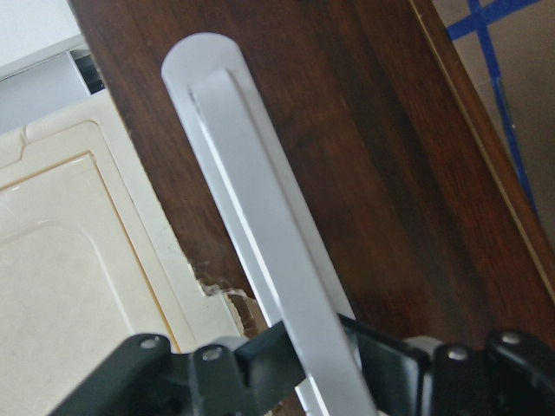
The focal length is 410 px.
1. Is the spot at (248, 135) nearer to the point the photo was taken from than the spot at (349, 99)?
Yes.
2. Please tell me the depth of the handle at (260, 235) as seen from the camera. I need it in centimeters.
Estimated at 12.3 cm.
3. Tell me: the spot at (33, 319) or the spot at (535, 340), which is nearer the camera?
Looks like the spot at (535, 340).
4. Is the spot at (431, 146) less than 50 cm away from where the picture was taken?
Yes.
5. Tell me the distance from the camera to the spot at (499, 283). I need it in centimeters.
Roughly 26.4 cm.
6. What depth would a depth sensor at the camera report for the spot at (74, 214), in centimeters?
The depth is 25.5 cm.
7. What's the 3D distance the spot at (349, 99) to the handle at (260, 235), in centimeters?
Around 16.9 cm, point to point.
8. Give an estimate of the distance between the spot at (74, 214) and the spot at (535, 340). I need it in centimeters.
About 25.0 cm apart.
